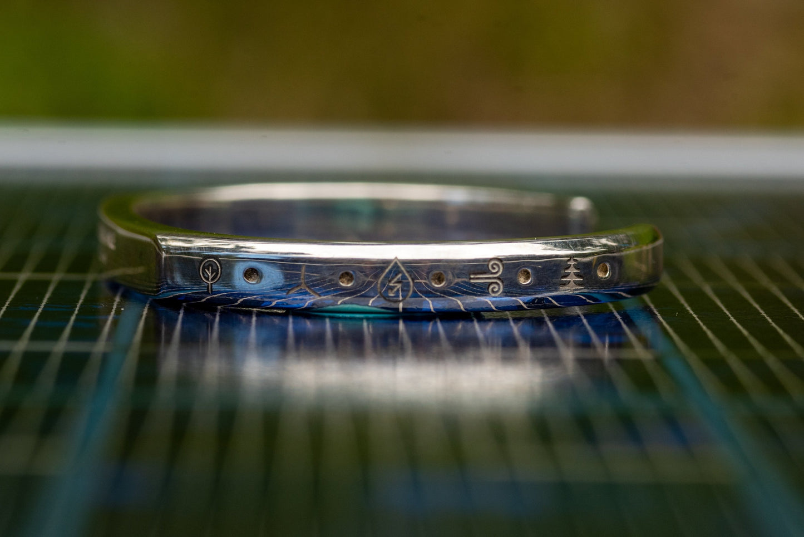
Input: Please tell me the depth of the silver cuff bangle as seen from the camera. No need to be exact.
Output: 0.16 metres.
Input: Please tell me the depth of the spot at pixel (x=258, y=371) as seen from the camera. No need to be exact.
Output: 0.14 metres.
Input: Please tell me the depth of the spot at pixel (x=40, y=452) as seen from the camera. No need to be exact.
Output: 0.13 metres.
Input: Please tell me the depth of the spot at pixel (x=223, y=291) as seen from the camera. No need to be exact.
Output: 0.16 metres.
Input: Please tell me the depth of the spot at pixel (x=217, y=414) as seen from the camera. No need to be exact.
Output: 0.14 metres.
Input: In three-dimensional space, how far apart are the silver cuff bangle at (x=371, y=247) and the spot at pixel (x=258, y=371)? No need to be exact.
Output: 0.02 metres.
